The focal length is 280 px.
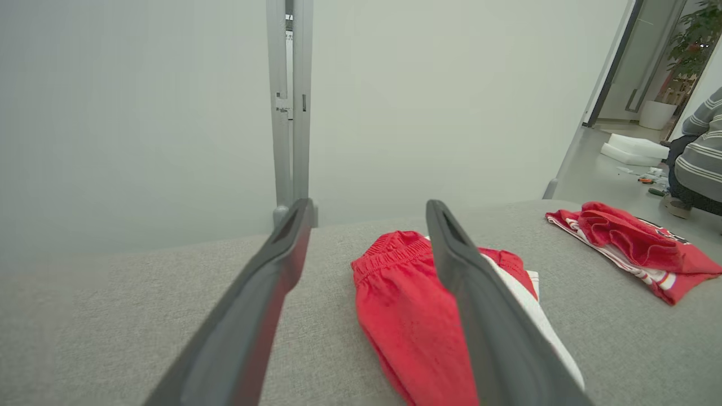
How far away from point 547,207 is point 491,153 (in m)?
0.337

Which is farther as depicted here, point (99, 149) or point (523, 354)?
point (99, 149)

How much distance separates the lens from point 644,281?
0.348 meters

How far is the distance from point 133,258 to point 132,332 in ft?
0.382

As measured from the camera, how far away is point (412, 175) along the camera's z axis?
777 millimetres

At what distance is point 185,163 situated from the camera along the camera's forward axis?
1.818 ft

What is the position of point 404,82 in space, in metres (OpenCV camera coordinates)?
(0.100, -0.263, 0.642)

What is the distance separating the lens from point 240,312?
0.208 ft

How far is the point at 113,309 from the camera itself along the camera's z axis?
0.785ft

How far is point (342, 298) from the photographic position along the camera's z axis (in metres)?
0.278

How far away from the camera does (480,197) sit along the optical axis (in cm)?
92.4

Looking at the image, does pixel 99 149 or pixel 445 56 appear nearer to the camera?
pixel 99 149

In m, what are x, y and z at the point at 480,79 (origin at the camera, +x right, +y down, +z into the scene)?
(0.311, -0.301, 0.712)

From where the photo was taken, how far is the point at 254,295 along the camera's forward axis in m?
0.068

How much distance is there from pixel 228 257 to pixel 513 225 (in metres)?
0.440

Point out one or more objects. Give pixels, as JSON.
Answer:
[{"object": "elastic waistband", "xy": [389, 248]}]

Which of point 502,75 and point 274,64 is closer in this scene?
point 274,64

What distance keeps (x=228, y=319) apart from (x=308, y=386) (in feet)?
0.590
